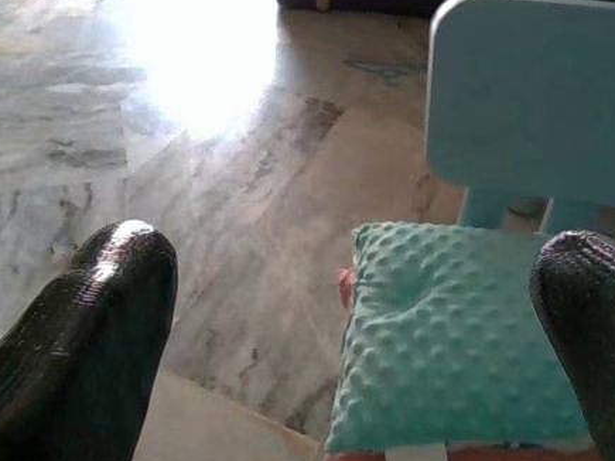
Which one is more in the foreground, the spot at pixel (126, 275) or the spot at pixel (502, 113)?
The spot at pixel (126, 275)
distance camera the spot at pixel (455, 167)
583 mm
From where this photo was taken, how far away is the spot at pixel (423, 361)?
465 mm
Depth estimate for the spot at pixel (484, 147), please.
569 mm
How far is the spot at pixel (215, 209) from where the picture was taken?
1229 mm
Camera-to-spot at pixel (390, 409) range?
454 mm
